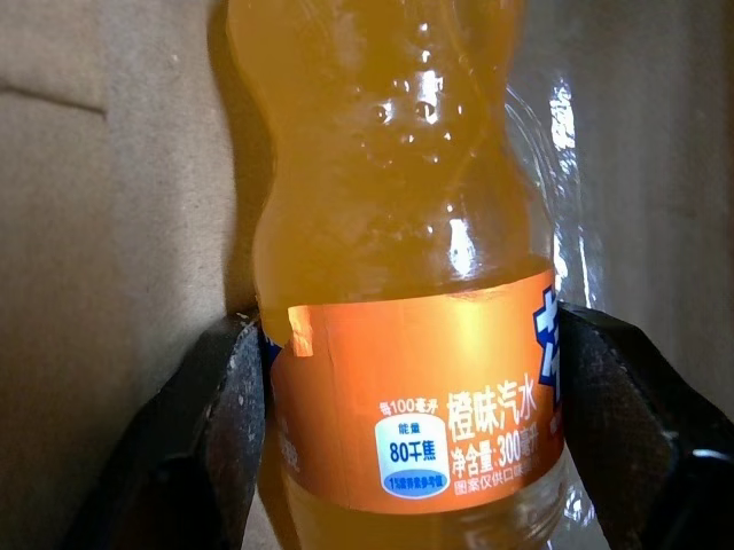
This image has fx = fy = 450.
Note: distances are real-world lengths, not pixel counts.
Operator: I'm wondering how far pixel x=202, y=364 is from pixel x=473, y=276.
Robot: They're about 4.7 centimetres apart.
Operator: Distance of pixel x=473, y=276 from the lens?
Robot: That's 7.6 centimetres.
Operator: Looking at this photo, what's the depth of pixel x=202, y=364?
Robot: 7.3 centimetres or so.
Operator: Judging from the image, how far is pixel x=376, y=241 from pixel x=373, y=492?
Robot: It's about 4.2 centimetres.
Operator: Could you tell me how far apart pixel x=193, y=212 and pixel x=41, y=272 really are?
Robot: Roughly 2.7 centimetres in a straight line.
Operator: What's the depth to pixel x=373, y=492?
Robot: 7.5 centimetres, roughly.
